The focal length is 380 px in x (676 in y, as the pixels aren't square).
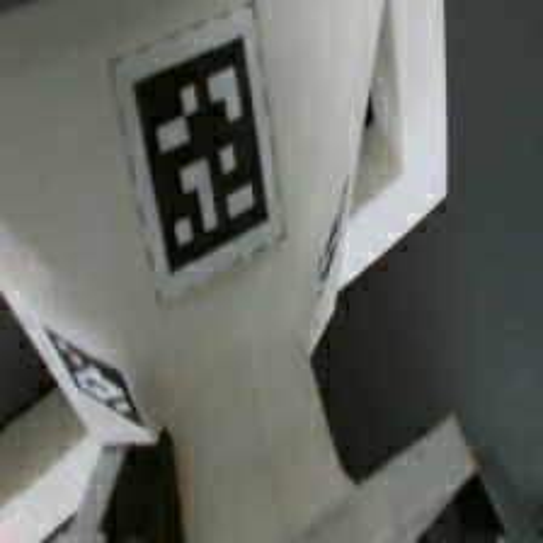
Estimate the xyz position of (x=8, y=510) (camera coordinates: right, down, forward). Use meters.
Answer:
(-0.120, 0.062, 0.172)

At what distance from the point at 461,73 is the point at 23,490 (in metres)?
0.236

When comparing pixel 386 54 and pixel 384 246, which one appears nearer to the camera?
pixel 386 54

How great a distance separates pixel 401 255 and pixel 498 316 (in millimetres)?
101

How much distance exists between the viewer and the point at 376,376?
0.261 m

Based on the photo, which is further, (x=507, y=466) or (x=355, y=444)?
(x=507, y=466)

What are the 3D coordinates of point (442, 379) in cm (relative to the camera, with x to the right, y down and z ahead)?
(12.3, 4.7, 28.4)

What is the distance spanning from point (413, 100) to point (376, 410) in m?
0.155

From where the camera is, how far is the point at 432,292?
0.246 metres

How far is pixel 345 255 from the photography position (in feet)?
0.563

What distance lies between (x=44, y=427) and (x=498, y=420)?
0.334 meters

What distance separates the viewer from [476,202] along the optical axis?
0.228 metres

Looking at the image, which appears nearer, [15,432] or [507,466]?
[15,432]

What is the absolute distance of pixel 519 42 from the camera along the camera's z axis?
19.7 cm

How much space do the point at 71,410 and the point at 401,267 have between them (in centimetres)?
18.2

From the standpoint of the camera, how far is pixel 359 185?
0.172 m

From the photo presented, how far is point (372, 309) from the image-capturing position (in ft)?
0.776

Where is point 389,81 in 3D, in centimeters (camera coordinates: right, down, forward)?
(4.6, -4.2, 15.4)

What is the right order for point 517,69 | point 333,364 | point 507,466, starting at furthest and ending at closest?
point 507,466, point 333,364, point 517,69

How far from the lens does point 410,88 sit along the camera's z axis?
0.151 m

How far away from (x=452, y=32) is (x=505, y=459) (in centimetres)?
27.2

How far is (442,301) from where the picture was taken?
252mm

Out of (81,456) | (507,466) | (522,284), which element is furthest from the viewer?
(507,466)
